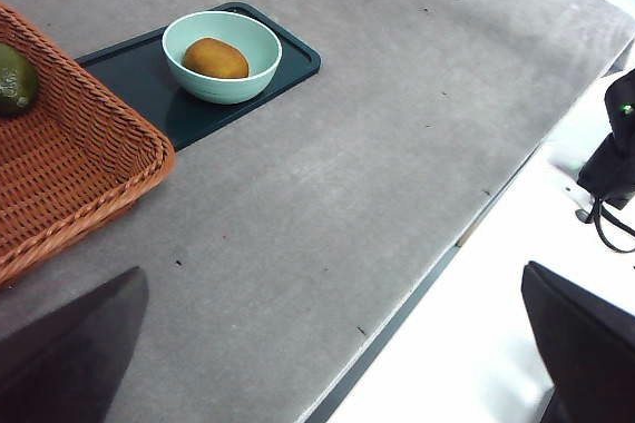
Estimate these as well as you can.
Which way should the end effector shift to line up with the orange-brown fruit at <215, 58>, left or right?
Hmm, left.
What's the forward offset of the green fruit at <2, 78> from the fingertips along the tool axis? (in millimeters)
Still 323 millimeters.
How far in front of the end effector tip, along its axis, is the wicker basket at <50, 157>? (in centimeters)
31.1 centimeters ahead.
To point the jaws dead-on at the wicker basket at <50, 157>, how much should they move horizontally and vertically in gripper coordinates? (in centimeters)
Move the gripper 25.2 centimeters left and 8.6 centimeters down.
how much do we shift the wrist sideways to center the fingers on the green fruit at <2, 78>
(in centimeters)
Maybe 28.6 centimeters left.
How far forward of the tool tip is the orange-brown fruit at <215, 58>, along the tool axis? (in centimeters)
42.5 centimeters or so.
